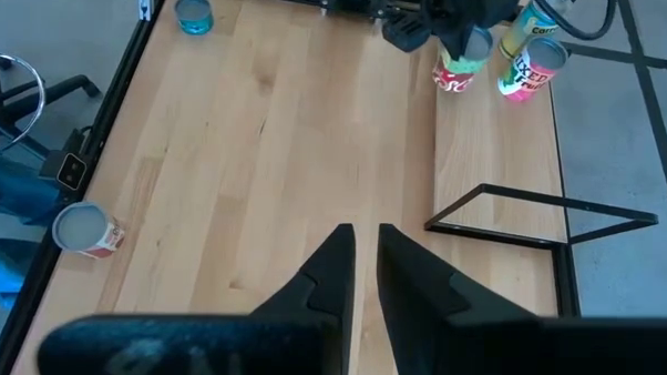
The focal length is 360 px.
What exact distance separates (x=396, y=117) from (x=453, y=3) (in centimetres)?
24.1

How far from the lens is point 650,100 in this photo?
188.0 centimetres

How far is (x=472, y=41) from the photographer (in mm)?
512

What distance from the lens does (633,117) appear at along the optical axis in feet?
5.991

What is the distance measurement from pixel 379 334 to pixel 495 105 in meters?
0.414

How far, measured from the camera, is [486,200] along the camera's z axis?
21.32 inches

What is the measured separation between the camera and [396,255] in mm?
85

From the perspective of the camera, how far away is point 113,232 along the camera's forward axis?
0.468 meters

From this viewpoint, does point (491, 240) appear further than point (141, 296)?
Yes

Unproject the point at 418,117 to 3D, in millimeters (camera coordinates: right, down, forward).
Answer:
(148, -124, 633)

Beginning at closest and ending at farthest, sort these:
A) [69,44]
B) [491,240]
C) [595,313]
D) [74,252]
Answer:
1. [74,252]
2. [491,240]
3. [595,313]
4. [69,44]

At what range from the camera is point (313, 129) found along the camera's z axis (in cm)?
59.9

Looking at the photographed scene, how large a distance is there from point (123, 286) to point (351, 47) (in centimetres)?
54.5

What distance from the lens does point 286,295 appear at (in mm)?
64

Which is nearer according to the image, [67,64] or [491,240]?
[491,240]

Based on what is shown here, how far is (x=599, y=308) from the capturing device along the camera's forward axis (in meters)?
1.445

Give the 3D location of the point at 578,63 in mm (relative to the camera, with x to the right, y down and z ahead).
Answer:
(1304, -657, 1912)

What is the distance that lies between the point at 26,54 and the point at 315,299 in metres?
2.051

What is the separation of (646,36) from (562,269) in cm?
229.8

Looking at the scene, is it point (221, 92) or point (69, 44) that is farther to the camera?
point (69, 44)

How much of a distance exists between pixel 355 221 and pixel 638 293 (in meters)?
1.578

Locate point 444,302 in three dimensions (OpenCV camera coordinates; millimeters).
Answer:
(19, 20, 63)

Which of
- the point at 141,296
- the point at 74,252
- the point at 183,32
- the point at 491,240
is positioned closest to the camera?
the point at 74,252
